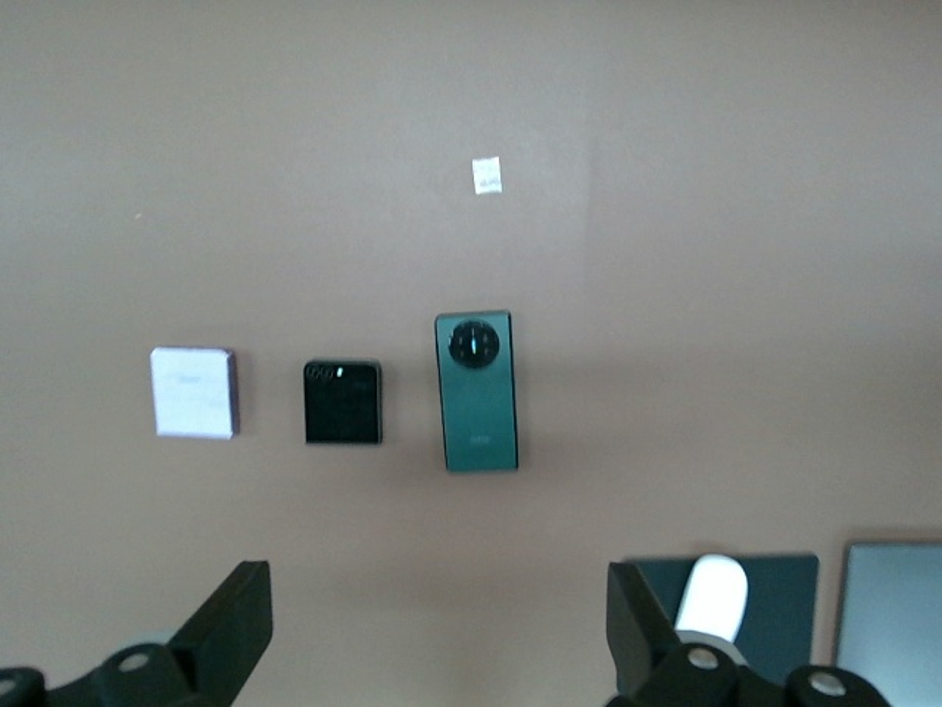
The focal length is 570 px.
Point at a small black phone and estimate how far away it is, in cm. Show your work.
Pixel: (342, 389)
Opposite edges: (342, 360), (342, 442)
Span in pixels = 442 - 360 = 82 px
True span ≈ 8.1 cm
Depth = focal length × true span / span in pixels = 570 × 8.1 / 82 = 56.3 cm
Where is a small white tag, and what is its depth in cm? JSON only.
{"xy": [486, 168], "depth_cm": 51.7}
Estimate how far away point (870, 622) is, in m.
0.593
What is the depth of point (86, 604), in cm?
60.1
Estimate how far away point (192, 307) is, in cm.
54.4
